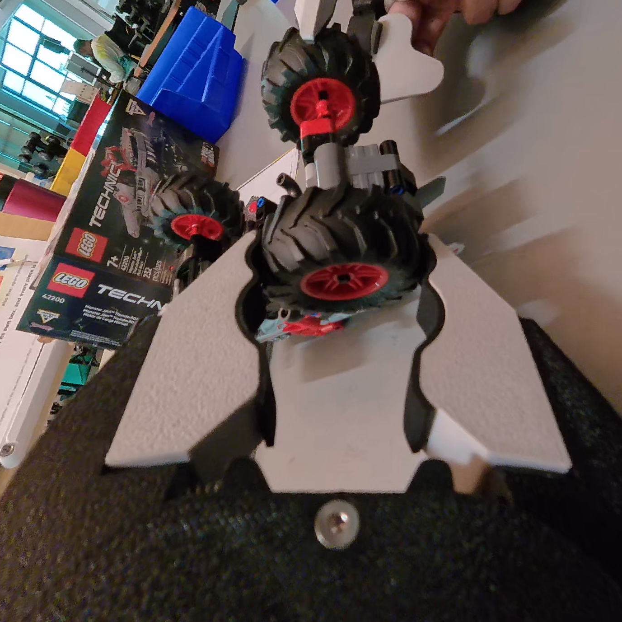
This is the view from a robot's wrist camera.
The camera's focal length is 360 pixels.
distance camera pixel [433, 160]
=> About 8.6 inches.
What depth would a depth sensor at the camera report for pixel [12, 462]?
=> About 15.6 inches.
How far from the camera would you say pixel [321, 69] is?
=> About 5.4 inches.
Can you tell how far pixel [177, 233] is from the camera?
=> About 7.9 inches.
